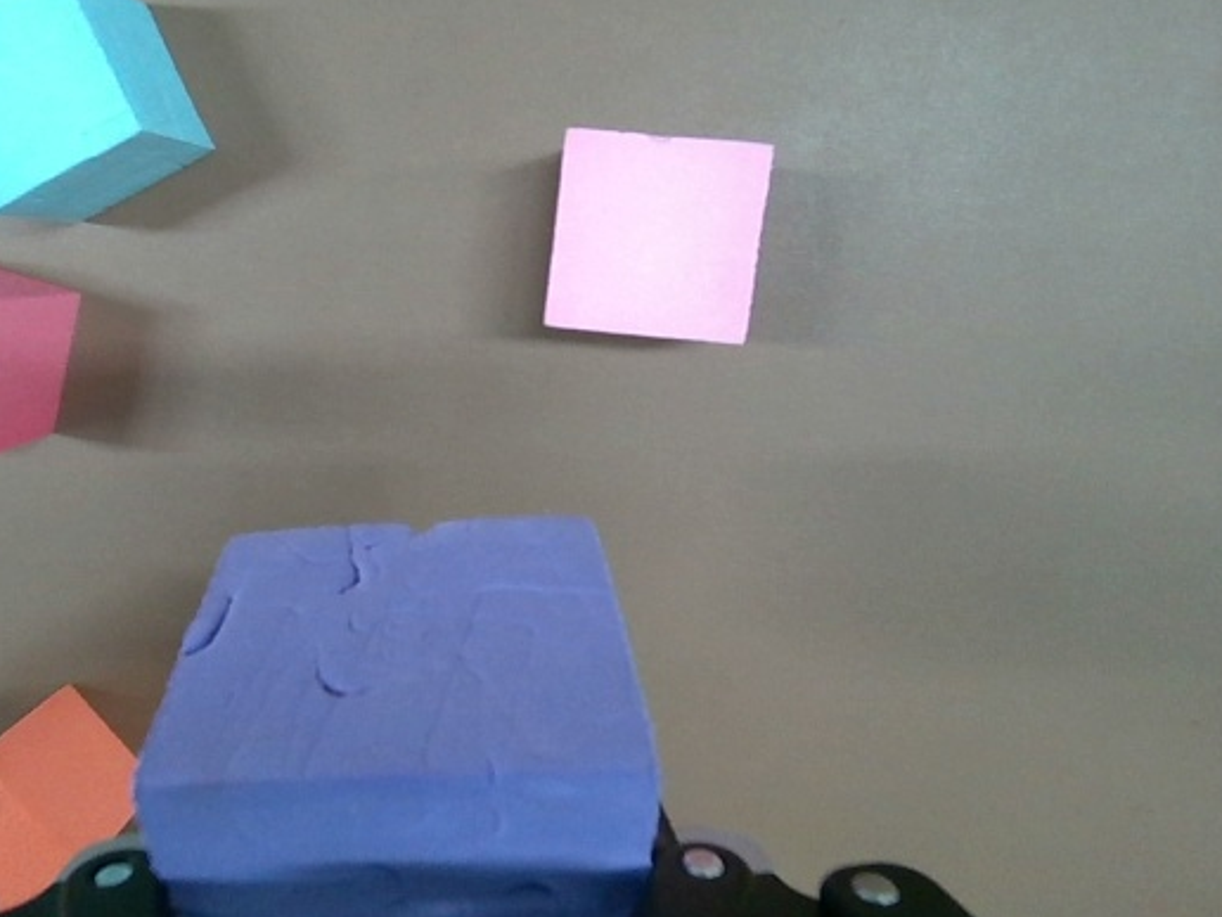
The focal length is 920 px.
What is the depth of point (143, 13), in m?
0.33
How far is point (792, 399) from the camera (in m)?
0.34
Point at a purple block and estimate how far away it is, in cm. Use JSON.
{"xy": [399, 771], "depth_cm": 10.2}
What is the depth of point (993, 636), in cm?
35.0
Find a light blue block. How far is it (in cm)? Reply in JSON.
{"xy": [50, 84], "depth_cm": 28.5}
